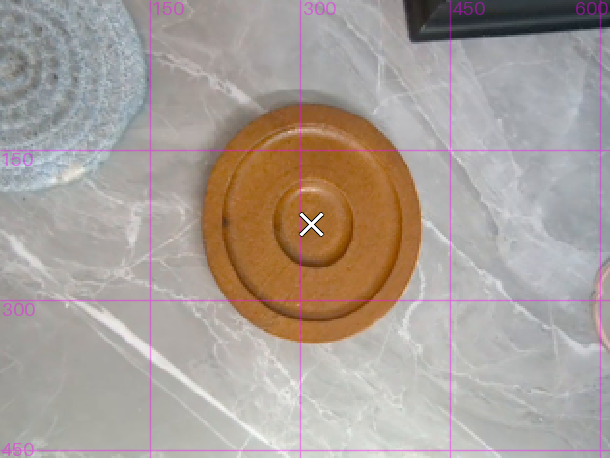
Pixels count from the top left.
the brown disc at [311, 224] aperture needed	108 millimeters
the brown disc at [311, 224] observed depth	244 millimeters
